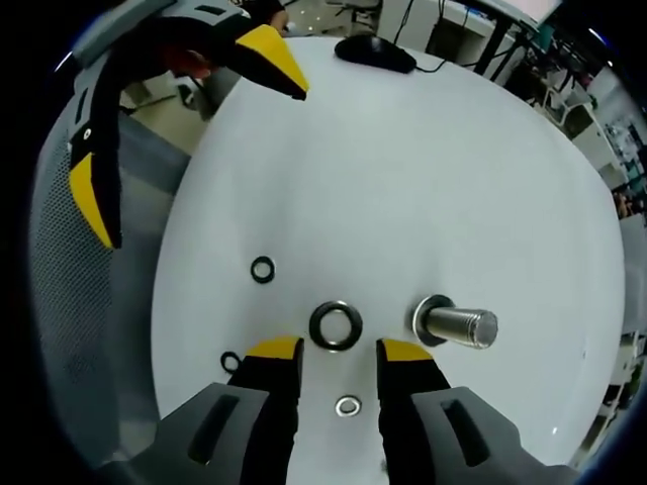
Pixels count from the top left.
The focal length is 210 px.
**Question:** Estimate how far from the lens the large upright bolt at 460,323 is.
Options: 55.4 cm | 16.1 cm | 8.7 cm | 29.9 cm
**Answer:** 8.7 cm

**Question:** What depth would a depth sensor at the camera report for the spot at 464,315?
Options: 6.1 cm | 4.3 cm | 12.5 cm | 8.8 cm
**Answer:** 8.8 cm

**Question:** How far is the large washer at 336,325 from where the picture was taken?
Options: 32.7 cm | 13.9 cm | 21.3 cm
**Answer:** 13.9 cm

**Question:** Find the depth of the spot at 312,267.
Options: 14.8 cm | 8.8 cm | 5.2 cm
**Answer:** 14.8 cm

**Question:** How far does the spot at 195,301 lie from the point of view of this shot?
Options: 6.6 cm | 14.0 cm
**Answer:** 14.0 cm

**Question:** Farther one, the white table at 404,152 or the spot at 304,394?
Options: the spot at 304,394 | the white table at 404,152
**Answer:** the white table at 404,152

**Question:** Tell me the distance from the viewpoint to the spot at 383,301.
Options: 5.8 cm | 9.1 cm | 14.3 cm | 22.4 cm
**Answer:** 14.3 cm

**Question:** From where this photo was taken, how far away is the spot at 270,303?
Options: 14.2 cm | 55.8 cm | 110.9 cm | 28.1 cm
**Answer:** 14.2 cm

